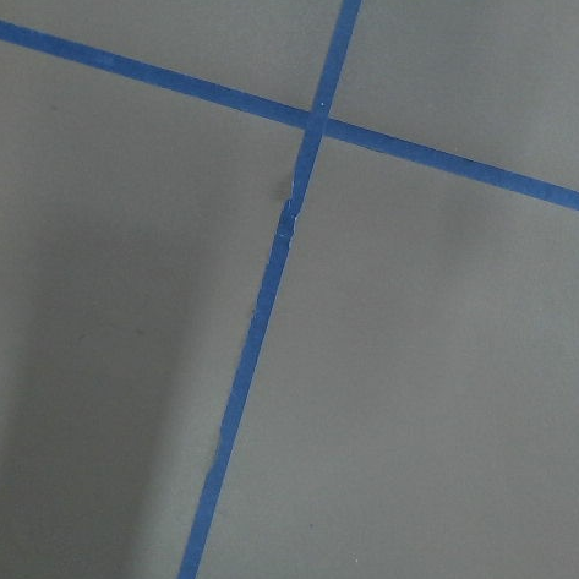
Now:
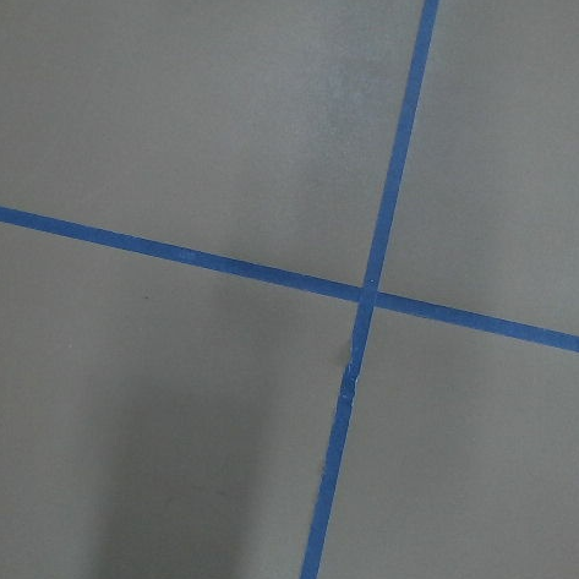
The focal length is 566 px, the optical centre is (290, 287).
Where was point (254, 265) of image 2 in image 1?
[184, 76]
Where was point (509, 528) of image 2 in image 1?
[448, 382]
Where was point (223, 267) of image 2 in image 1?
[147, 77]
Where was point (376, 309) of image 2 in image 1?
[324, 138]
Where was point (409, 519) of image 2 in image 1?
[342, 368]
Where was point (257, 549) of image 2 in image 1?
[178, 391]
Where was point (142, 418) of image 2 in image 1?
[51, 247]
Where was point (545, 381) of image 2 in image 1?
[505, 230]
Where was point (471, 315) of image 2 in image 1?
[432, 151]
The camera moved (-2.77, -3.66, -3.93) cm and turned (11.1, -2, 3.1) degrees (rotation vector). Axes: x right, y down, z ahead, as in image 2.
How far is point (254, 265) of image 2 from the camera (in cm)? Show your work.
Same point in image 1: (184, 76)
Lens distortion: small
Corrected for the turn = (184, 76) rotated by (-11.1, 2, -3.1) degrees = (201, 200)
Parallax in y = 200 − 265 = -65 px
Pixels from centre = 200 − 287 = -87 px
Depth = (focal length × move down − pixels from centre × move ahead) ÷ parallax = (566 × (-3.66) − (-87) × (-3.93)) ÷ (-65) = (-2071.56 − 341.91) ÷ (-65) = -2413.47 ÷ (-65) = 37.1 cm
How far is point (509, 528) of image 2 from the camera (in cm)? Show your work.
Same point in image 1: (448, 382)
Lens distortion: small
Corrected for the turn = (448, 382) rotated by (-11.1, 2, -3.1) degrees = (487, 492)
Parallax in y = 492 − 528 = -36 px
Pixels from centre = 492 − 287 = 205 px
Depth = (focal length × move down − pixels from centre × move ahead) ÷ parallax = (566 × (-3.66) − 205 × (-3.93)) ÷ (-36) = (-2071.56 − (-805.65)) ÷ (-36) = -1265.91 ÷ (-36) = 35.2 cm
